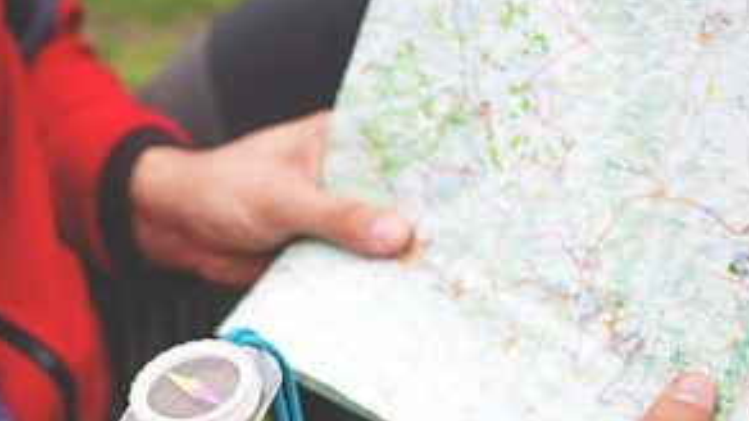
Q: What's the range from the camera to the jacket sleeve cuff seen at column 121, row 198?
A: ~110.3cm
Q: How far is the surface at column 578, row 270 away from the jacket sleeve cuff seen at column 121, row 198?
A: ~28.3cm
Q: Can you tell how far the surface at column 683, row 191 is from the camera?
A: ~90.5cm
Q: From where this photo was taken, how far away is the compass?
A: ~87.6cm
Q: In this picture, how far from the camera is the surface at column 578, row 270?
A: ~94.2cm
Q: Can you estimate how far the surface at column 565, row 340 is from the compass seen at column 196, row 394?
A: ~18.9cm
